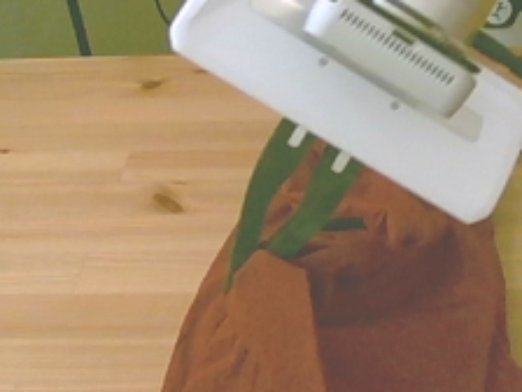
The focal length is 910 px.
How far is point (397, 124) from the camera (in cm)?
49.9
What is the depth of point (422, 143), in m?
0.501
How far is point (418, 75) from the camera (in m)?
0.501
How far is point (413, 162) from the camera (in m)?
0.501
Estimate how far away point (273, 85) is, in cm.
49.0
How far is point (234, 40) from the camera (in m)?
0.485
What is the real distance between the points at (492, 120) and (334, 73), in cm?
9.2
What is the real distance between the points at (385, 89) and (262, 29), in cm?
7.4
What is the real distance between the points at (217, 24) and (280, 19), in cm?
3.3
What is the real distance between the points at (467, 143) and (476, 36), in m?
0.061
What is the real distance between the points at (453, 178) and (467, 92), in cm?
4.8
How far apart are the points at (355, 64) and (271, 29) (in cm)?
4.9
